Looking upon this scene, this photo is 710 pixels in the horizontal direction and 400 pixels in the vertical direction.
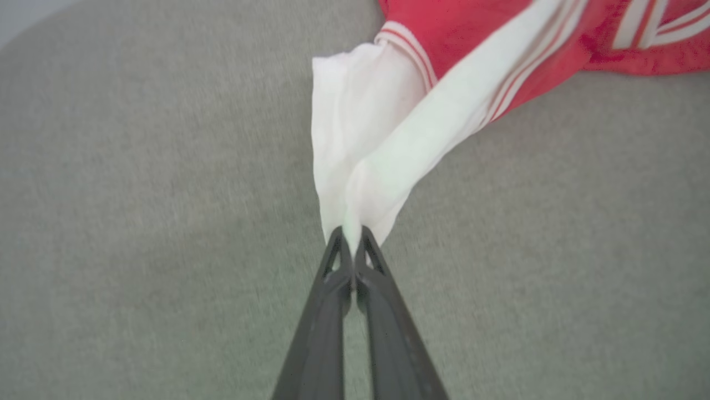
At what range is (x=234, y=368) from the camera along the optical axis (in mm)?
157

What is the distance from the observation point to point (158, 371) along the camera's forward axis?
158 millimetres

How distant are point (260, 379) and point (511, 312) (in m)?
0.152

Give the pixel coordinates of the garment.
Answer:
(471, 33)

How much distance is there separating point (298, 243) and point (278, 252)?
14 mm

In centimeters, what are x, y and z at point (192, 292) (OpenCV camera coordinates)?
(-9.9, 6.2, 16.6)

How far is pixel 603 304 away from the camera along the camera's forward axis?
158 millimetres

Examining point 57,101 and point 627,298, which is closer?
point 627,298

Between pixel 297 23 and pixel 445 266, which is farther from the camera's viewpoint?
pixel 297 23

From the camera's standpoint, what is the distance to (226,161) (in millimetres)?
185

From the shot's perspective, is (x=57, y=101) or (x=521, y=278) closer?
(x=521, y=278)

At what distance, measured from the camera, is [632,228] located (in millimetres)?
165

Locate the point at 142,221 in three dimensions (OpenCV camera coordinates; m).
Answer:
(-0.141, 0.019, 0.179)

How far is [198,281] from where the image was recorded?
0.167m

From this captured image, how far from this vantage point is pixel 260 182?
0.180m

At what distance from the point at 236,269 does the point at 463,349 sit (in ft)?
0.471

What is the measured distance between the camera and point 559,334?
0.156 m

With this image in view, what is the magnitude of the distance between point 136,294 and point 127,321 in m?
0.018
